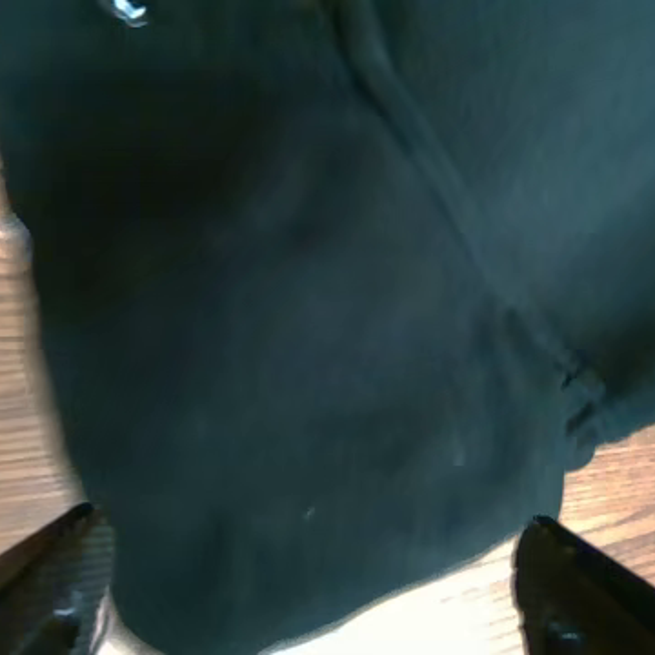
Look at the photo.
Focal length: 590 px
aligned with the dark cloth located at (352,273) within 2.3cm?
yes

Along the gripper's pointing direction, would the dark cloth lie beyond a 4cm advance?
yes

